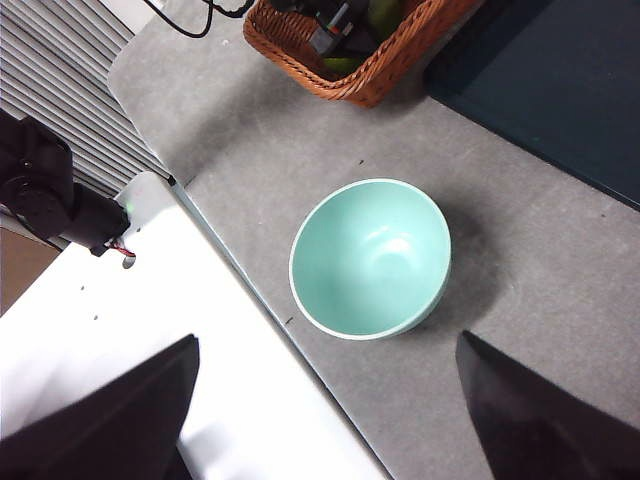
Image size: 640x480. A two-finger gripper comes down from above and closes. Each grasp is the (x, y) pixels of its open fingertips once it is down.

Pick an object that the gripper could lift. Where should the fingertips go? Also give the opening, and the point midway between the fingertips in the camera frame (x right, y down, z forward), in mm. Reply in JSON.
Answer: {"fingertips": [[311, 333], [366, 275]], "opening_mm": 60, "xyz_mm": [8, 50, 339]}

